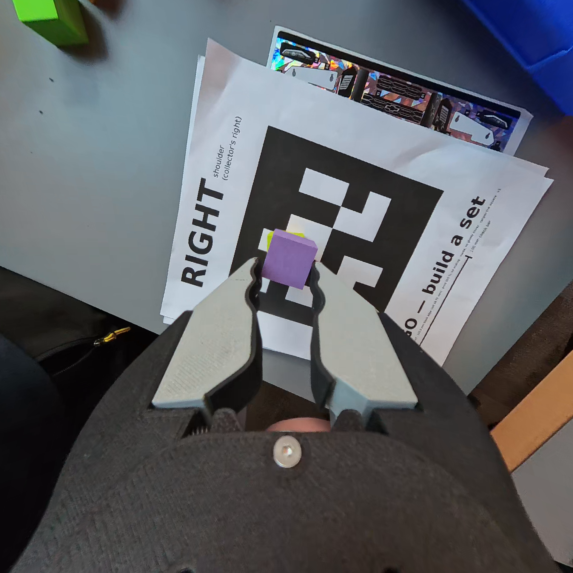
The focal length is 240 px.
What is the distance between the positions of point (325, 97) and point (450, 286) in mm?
192

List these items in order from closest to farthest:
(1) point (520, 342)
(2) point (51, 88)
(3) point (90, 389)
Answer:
(2) point (51, 88) < (3) point (90, 389) < (1) point (520, 342)

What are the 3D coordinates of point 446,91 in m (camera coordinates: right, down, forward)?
(0.119, -0.146, 0.179)

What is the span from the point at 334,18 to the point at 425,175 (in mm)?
129

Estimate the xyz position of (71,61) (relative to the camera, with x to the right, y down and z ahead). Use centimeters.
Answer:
(-15.9, -16.6, 17.7)

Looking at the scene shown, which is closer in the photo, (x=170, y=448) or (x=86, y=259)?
(x=170, y=448)

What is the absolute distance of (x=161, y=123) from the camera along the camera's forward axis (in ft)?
0.62

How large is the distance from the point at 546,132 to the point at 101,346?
427mm

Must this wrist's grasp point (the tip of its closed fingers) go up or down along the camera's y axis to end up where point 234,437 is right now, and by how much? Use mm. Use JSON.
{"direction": "down", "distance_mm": 47}

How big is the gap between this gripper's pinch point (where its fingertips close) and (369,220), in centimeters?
9.9

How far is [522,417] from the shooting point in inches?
8.17

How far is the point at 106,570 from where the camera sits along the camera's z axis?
3.6 centimetres

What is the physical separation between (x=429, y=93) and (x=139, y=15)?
216mm

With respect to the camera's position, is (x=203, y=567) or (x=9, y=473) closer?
(x=203, y=567)

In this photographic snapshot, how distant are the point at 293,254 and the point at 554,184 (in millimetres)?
232

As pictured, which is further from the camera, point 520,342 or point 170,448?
point 520,342

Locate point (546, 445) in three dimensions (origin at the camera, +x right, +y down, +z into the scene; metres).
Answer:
(0.205, 0.125, 0.189)

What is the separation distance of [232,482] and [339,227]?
7.65 inches

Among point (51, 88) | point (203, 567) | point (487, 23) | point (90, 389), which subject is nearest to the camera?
point (203, 567)

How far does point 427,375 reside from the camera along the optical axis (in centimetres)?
7.0

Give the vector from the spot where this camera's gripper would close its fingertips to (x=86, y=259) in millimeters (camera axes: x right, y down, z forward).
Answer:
(-182, -11, 67)

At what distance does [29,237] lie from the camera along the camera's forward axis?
8.44 inches

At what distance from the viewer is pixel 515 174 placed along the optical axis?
0.19 m

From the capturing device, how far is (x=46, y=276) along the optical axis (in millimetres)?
225

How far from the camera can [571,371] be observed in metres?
0.19

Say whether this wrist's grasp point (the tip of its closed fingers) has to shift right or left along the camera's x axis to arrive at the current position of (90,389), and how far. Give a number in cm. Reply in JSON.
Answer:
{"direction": "left", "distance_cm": 18.6}

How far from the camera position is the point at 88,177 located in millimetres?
200
